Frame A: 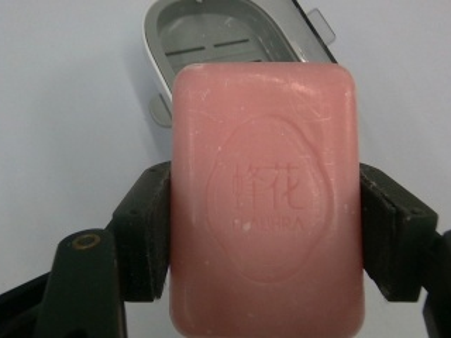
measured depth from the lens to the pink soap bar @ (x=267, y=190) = 0.075 m.
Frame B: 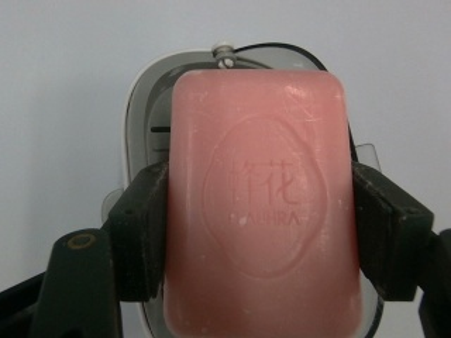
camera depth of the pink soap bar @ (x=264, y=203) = 0.075 m.
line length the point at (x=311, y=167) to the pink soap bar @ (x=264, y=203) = 0.015 m.
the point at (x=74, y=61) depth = 0.176 m.
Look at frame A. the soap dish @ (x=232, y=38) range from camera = 0.195 m.
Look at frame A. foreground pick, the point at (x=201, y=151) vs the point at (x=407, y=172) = The point at (x=201, y=151).
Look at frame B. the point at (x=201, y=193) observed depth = 0.077 m.
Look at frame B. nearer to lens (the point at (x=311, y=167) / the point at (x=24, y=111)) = The point at (x=311, y=167).
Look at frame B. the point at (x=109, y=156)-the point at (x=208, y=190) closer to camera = The point at (x=208, y=190).
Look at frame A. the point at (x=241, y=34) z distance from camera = 0.196 m.
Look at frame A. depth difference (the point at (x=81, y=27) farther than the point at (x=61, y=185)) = 0.031 m.
